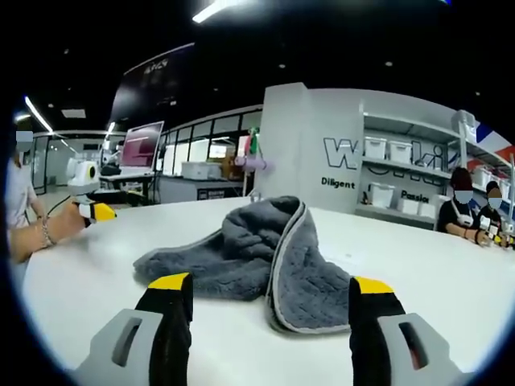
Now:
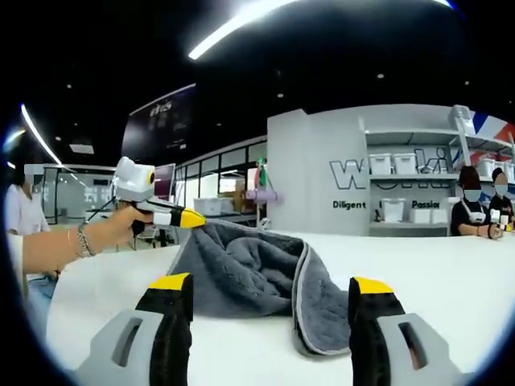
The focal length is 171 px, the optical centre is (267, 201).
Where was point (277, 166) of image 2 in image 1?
[269, 137]
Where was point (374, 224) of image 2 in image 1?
[361, 206]
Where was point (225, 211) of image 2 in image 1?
[212, 177]
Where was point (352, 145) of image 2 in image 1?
[348, 125]
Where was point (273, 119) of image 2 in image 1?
[271, 89]
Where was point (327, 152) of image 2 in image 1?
[322, 129]
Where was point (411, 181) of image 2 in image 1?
[404, 171]
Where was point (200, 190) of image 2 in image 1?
[190, 154]
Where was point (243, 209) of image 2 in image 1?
[231, 176]
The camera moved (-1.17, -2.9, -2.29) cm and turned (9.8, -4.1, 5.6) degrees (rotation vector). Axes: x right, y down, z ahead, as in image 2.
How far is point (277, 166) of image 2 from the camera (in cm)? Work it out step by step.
Match in image 1: (269, 137)
Lens distortion: small
Without the rotation = (269, 137) rotated by (-9.8, 4.1, -5.6) degrees = (276, 168)
Shift in y = 168 - 166 = 2 px, too small to triangulate
Estimated depth ~ 287.9 cm
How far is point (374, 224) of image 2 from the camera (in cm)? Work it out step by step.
Match in image 1: (361, 206)
Lens distortion: too large to triangulate
Estimated depth ~ 163.7 cm
